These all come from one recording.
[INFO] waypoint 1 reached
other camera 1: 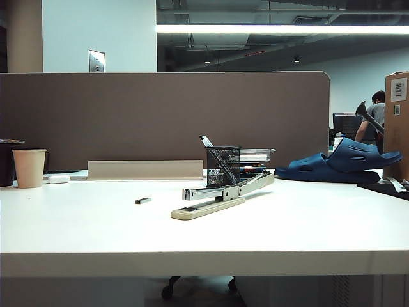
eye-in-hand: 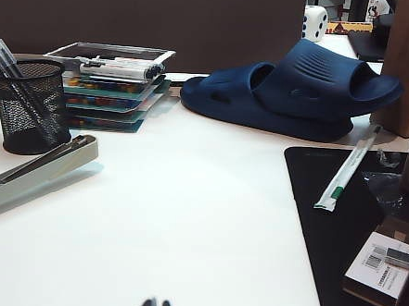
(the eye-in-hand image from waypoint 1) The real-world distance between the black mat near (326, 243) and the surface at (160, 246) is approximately 5.7 in.
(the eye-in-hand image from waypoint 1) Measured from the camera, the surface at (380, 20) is 42.1 in away.
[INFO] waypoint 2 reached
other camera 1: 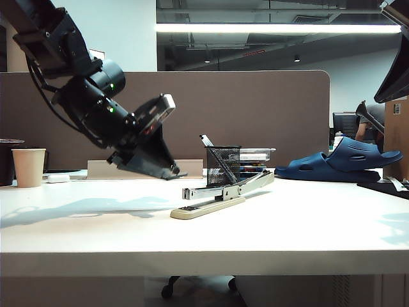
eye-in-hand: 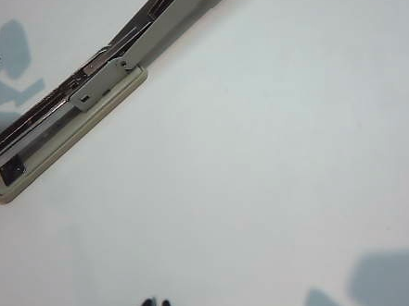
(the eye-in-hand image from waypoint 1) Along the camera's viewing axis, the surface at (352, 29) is 47.5 in out.
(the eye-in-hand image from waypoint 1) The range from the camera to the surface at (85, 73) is 24.7 in.
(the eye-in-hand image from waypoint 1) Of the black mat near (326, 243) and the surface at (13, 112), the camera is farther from the surface at (13, 112).
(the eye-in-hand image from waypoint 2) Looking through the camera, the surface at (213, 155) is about 11.4 in away.
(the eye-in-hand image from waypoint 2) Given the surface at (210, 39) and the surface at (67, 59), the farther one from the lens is the surface at (67, 59).
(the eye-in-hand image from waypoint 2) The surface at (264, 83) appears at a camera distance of 11.7 in.
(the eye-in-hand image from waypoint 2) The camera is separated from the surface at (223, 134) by 11.6 in.
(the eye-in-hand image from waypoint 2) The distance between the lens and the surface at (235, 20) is 12.8 in.
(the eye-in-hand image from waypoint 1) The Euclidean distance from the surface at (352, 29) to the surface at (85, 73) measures 34.1 in.
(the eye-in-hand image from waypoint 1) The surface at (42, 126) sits 20.6 in from the camera.
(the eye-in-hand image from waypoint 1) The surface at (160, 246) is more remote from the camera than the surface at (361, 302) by 2.1 in.
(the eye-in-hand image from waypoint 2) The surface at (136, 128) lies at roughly 12.8 in from the camera.
